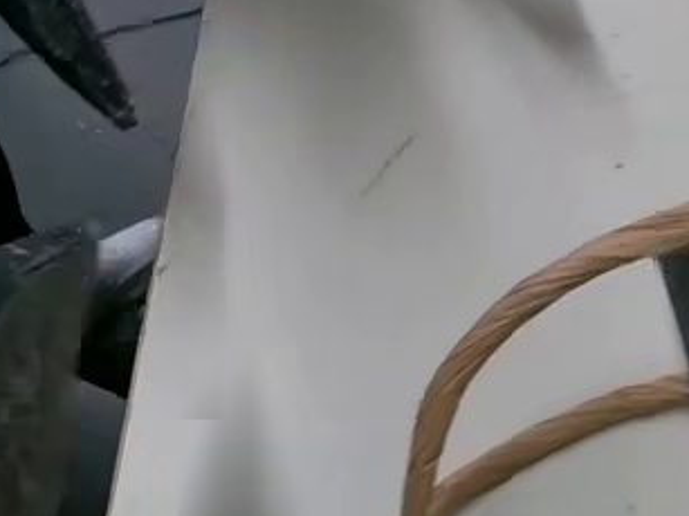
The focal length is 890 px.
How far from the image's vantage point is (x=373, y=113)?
6.55 inches

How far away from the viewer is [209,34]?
0.19 metres

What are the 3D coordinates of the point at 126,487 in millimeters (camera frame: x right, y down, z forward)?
(-32, 33, 131)

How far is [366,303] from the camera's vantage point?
0.14m

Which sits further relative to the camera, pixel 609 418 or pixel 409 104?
pixel 409 104

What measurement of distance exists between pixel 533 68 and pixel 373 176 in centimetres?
3.7

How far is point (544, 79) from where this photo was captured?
0.16 m

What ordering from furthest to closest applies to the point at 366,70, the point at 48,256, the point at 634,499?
the point at 366,70 → the point at 634,499 → the point at 48,256

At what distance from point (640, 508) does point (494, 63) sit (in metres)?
0.09

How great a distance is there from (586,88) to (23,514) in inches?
4.67

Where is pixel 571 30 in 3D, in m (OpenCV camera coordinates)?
(0.043, -0.043, 0.168)

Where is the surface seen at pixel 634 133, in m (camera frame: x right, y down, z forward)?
(0.048, -0.021, 0.149)

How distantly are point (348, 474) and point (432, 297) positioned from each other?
30 mm

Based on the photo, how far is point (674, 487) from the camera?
0.370ft

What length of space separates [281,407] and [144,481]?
0.02m

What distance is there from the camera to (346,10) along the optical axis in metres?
0.19

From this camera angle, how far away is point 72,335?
94 millimetres

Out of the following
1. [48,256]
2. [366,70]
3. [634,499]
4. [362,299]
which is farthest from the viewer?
[366,70]

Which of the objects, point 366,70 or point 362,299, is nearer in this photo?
point 362,299

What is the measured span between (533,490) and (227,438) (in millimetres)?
44

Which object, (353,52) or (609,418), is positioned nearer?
(609,418)

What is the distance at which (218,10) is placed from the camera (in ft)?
0.65

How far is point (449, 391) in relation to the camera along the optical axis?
122mm
